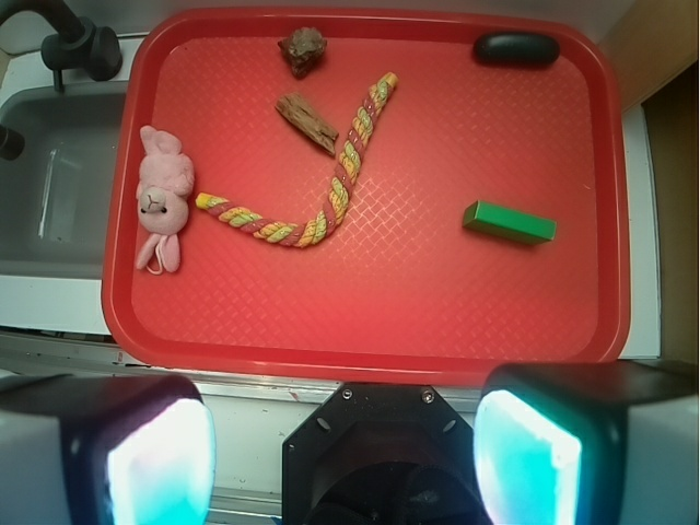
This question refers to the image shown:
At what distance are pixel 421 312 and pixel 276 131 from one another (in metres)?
0.189

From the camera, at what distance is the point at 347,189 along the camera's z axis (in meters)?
0.281

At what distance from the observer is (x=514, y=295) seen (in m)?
0.278

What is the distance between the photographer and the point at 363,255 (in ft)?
0.937

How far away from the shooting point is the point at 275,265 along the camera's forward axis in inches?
11.31

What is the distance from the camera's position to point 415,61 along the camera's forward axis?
0.986 ft

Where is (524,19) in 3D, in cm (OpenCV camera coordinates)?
(16.2, -21.0, 28.4)

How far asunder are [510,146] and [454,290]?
0.424 feet

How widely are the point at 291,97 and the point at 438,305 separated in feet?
0.664

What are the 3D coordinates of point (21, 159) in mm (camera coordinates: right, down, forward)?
(-296, -103, 316)

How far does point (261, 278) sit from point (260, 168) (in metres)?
0.090

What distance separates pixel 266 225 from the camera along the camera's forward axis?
278mm

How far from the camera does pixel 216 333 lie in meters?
0.284

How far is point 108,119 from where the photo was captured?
0.317 m

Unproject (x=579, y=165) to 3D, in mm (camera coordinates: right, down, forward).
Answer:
(205, -85, 287)

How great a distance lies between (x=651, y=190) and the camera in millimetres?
286

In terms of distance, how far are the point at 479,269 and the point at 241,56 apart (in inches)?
10.69

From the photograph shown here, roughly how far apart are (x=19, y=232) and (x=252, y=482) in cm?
30.4
